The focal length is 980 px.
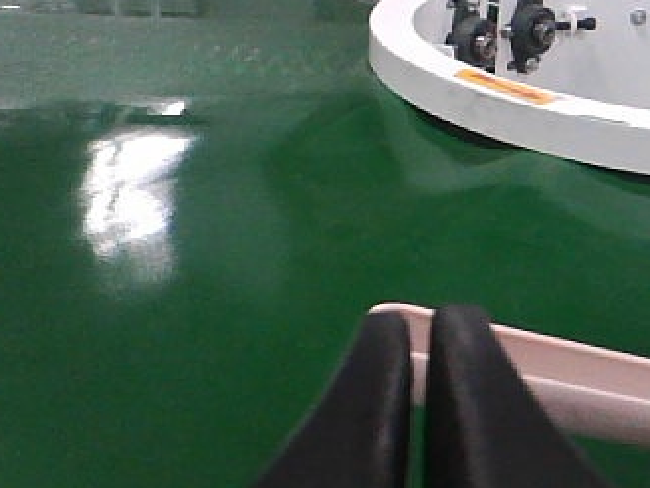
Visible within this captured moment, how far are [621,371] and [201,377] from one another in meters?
0.191

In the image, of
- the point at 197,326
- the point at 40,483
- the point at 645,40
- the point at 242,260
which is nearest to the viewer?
the point at 40,483

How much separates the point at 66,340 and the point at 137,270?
6.7 cm

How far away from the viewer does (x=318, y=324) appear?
0.467 meters

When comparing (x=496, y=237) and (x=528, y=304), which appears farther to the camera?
(x=496, y=237)

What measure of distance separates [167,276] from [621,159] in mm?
299

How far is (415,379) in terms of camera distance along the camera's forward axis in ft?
0.342

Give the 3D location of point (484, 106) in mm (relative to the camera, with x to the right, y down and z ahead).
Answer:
(110, -95, 667)

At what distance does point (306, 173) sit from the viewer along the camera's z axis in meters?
0.629

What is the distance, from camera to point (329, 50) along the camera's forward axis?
2.902 ft

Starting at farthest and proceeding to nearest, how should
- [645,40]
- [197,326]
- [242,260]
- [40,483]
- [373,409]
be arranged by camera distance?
[645,40]
[242,260]
[197,326]
[40,483]
[373,409]

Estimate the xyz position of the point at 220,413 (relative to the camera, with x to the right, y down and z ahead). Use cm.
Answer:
(-4.1, 6.7, 40.9)

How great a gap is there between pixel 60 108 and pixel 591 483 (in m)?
0.698

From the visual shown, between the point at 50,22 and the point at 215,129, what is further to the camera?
the point at 50,22

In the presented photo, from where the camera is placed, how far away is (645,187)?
0.606m

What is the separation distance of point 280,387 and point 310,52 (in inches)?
20.10

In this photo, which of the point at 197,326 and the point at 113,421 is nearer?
the point at 113,421

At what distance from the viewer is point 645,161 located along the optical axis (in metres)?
0.611

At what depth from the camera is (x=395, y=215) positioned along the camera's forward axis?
574 mm

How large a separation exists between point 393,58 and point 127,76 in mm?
221

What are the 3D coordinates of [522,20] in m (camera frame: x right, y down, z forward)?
(0.217, -0.246, 1.051)

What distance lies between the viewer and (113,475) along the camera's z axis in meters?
0.377

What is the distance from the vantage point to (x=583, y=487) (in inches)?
3.13
